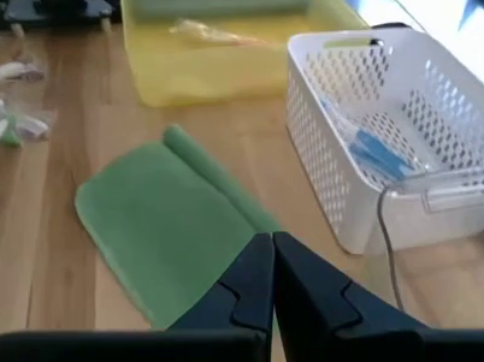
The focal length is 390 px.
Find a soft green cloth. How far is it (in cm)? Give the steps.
Location: (172, 219)
Edge pixels: (112, 267), (223, 169)
Size in the image = sqrt((223 - 112)**2 + (267 - 169)**2) = 148 px
Actual size ~ 11.5 cm
Depth = focal length * actual size / size in the image = 390 * 11.5 / 148 = 30.3 cm
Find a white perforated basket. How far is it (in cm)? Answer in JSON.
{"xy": [394, 89], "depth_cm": 40.9}
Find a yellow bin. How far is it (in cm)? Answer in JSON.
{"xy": [260, 4], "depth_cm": 52.4}
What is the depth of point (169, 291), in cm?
26.8
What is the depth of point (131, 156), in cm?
34.5
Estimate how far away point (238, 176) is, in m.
0.347
